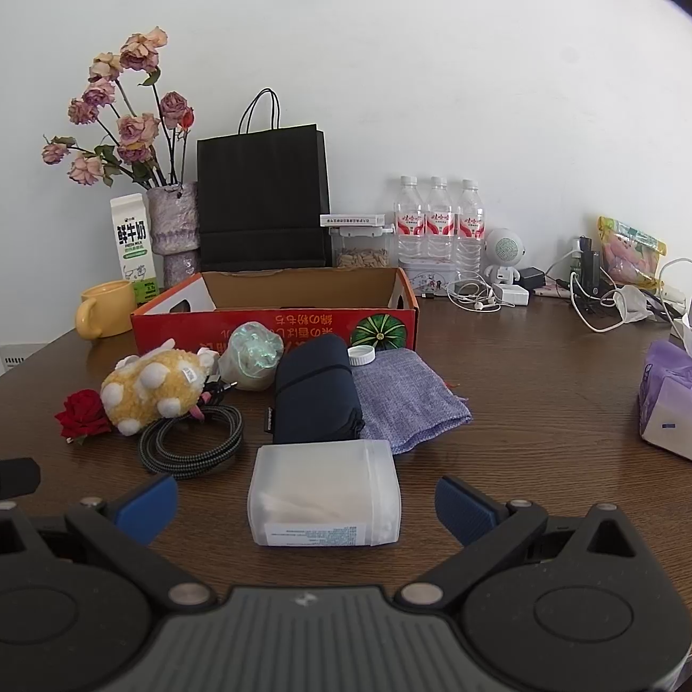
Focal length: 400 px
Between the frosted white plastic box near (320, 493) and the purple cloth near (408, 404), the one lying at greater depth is the purple cloth.
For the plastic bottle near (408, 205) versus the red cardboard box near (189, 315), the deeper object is the plastic bottle.
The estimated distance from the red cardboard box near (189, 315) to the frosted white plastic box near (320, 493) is 288 millimeters.
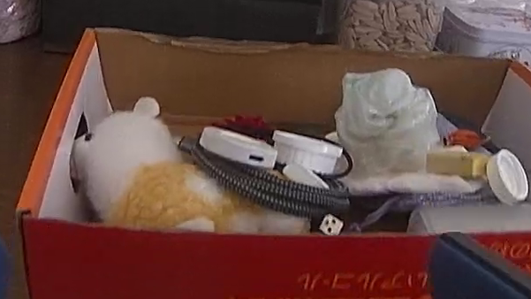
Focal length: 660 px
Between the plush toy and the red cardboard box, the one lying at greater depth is the plush toy.
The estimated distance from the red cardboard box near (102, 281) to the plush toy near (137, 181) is 59 millimeters.
